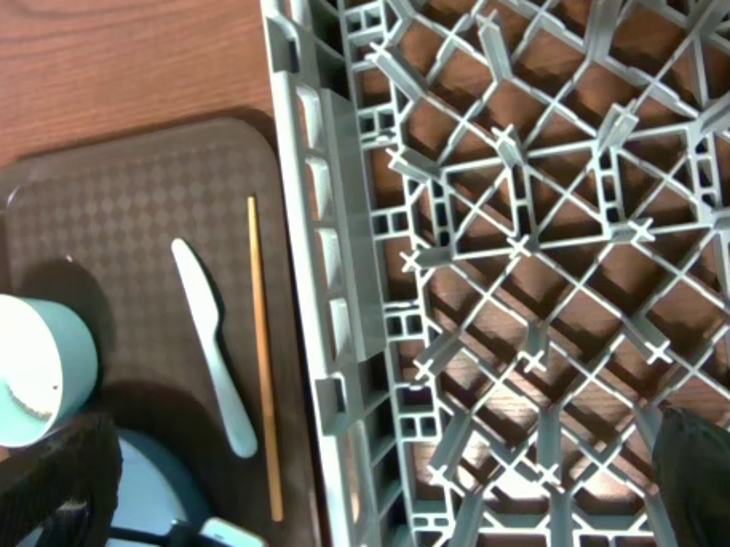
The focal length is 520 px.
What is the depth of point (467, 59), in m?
0.327
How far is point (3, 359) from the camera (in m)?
0.442
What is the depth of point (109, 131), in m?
0.420
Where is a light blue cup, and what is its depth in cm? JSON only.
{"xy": [15, 333], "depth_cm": 43.2}
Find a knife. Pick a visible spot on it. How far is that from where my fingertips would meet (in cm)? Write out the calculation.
Where the fingertips would meet: pixel (390, 456), depth ≈ 9.5 cm
Knife: pixel (242, 437), depth ≈ 38.6 cm
Forward = object depth - fingertip depth = 38.6 - 9.5 = 29.1 cm
Right of the fingertips ≈ -11.1 cm
Down from the fingertips ≈ 9.3 cm
Total distance = √(forward² + right² + down²) = √(29.1² + (-11.1)² + 9.3²) = 32.5 cm
